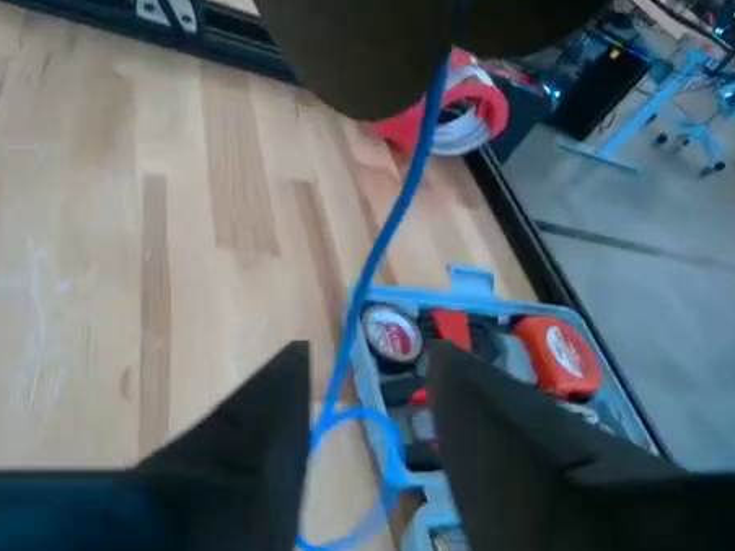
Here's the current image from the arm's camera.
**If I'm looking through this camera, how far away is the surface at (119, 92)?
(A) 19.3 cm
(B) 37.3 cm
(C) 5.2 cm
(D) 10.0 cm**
(B)

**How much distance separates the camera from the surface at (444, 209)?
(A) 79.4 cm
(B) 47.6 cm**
(B)

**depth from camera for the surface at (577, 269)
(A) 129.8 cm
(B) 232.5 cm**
(B)

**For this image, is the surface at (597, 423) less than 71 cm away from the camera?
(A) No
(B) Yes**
(B)

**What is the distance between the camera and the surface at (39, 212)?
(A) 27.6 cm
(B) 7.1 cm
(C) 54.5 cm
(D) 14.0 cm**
(A)

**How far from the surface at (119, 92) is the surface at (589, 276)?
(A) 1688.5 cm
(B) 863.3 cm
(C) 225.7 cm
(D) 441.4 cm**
(C)

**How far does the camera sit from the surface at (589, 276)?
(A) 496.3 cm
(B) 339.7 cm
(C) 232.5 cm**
(C)

